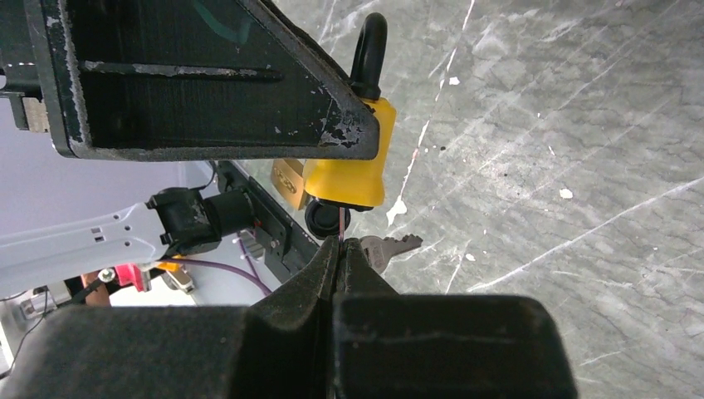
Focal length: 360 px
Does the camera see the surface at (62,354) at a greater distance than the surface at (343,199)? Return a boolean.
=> False
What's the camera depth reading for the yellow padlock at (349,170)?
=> The camera is 119mm from the yellow padlock at (349,170).
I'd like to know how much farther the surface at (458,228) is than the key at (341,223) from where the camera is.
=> Around 126mm, I think.
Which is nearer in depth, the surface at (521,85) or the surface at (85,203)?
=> It's the surface at (521,85).
